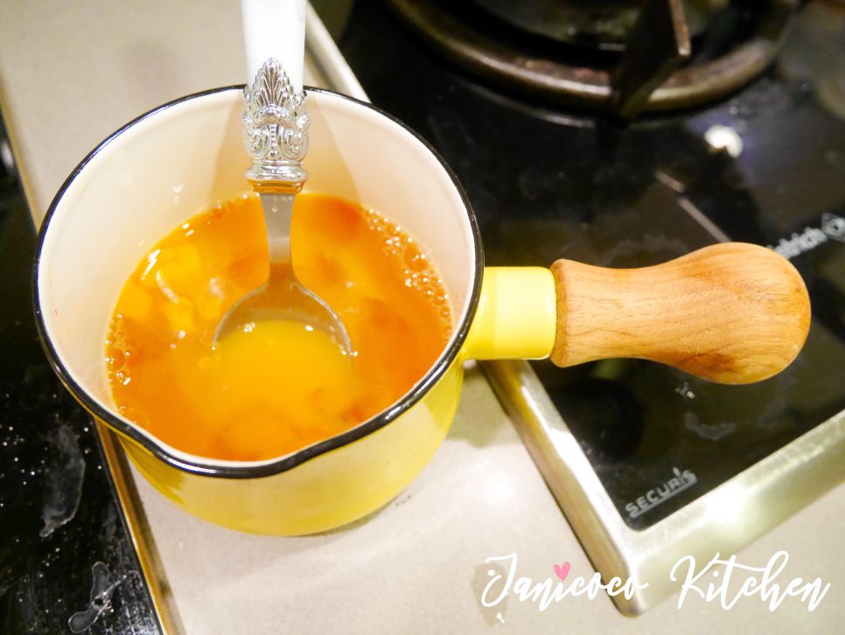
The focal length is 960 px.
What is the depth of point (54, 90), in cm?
40.6
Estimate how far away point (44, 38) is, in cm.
42.1
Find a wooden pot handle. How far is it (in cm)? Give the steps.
Location: (686, 312)
Edges: (558, 312), (808, 312)
Size in the image = 808 - 558 = 250 px
Physical size ~ 7.5 cm
Distance from the camera = focal length * physical size / size in the image = 960 * 7.5 / 250 = 28.8 cm
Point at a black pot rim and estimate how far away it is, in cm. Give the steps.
Location: (301, 453)
Edges: (42, 341), (472, 317)
Size in the image = sqrt((472 - 42)**2 + (341 - 317)**2) = 431 px
Physical size ~ 11.3 cm
Distance from the camera = focal length * physical size / size in the image = 960 * 11.3 / 431 = 25.2 cm
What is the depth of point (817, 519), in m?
0.336
